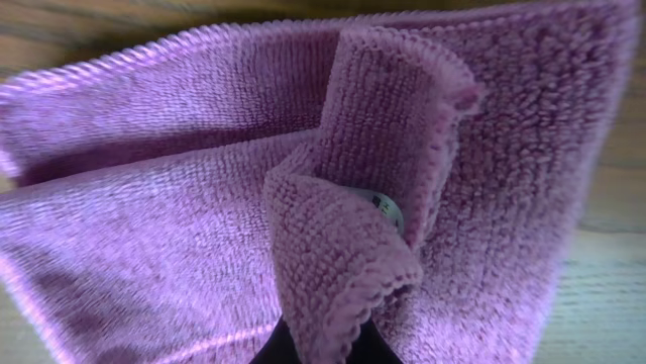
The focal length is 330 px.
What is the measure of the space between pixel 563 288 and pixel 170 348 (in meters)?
0.178

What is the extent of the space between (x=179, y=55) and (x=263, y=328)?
104mm

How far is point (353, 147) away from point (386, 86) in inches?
0.75

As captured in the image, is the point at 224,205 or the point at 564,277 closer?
the point at 224,205

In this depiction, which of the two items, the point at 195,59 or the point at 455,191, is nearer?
the point at 195,59

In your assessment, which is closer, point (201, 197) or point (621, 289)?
point (201, 197)

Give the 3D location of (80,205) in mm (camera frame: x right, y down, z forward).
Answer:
(-72, 8, 97)

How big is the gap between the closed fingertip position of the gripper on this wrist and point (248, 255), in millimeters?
35

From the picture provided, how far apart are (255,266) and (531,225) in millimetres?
104

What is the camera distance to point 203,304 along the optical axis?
4.86 inches

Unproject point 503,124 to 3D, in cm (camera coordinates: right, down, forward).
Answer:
(6.0, -1.8, 10.6)

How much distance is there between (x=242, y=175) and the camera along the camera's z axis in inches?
4.14

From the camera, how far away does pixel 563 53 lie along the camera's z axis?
97 mm

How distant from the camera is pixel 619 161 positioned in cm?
13.5

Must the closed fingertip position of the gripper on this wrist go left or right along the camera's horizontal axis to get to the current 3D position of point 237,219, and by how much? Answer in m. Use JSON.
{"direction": "left", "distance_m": 0.028}

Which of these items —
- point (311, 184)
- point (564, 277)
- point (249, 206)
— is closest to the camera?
point (311, 184)

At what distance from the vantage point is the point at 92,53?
9.6 cm

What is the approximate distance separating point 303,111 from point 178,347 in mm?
104

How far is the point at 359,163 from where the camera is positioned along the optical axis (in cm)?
9.8

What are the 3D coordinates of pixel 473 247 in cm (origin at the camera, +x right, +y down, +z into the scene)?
(5.8, 2.5, 12.4)

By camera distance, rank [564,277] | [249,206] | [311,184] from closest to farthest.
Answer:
[311,184] → [249,206] → [564,277]

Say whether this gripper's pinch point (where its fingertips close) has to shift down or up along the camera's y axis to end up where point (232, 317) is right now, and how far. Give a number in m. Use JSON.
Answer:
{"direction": "down", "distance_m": 0.019}

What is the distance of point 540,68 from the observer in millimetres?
99

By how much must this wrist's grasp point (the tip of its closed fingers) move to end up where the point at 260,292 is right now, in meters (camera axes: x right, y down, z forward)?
(-0.022, 0.008, 0.030)

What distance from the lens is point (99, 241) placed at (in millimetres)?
104

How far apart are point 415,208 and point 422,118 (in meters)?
0.027

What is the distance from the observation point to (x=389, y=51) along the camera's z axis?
8.5 centimetres
